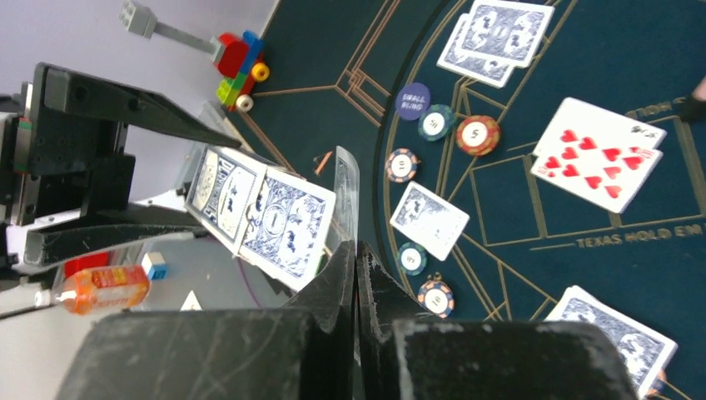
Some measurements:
Jaw opening for the teal chip located at (x=437, y=120)?
=> around 46 mm
Camera-to-blue-backed card located at (x=290, y=212) range?
=> around 230 mm
How much distance separates the camera from the teal chip located at (x=437, y=120)?
=> around 432 mm
